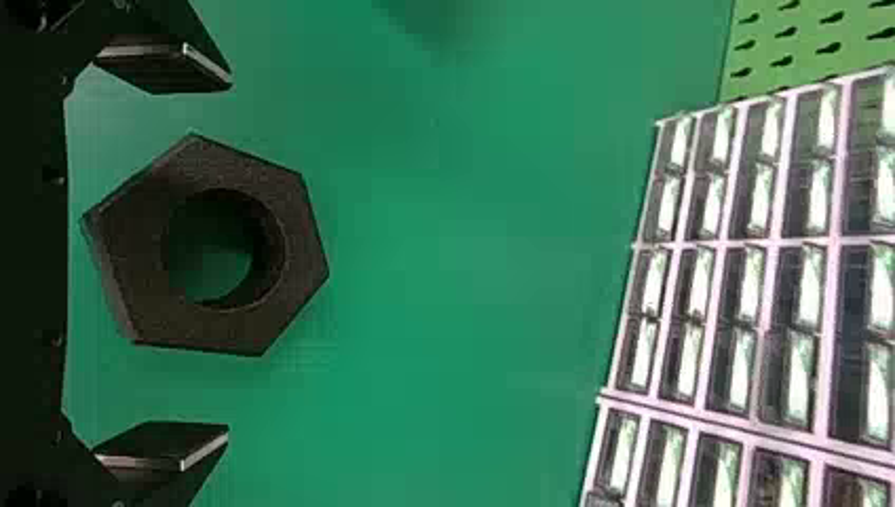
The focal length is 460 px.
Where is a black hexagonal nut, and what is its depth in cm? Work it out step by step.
Location: (235, 324)
Edge pixels: (119, 324), (304, 185)
Apparent span = √((304 − 119)² + (324 − 185)²) = 231 px
True span ≈ 9.2 cm
Distance = focal length × true span / apparent span = 460 × 9.2 / 231 = 18.3 cm
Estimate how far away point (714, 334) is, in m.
0.402
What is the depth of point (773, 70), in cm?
61.7
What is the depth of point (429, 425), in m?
0.320
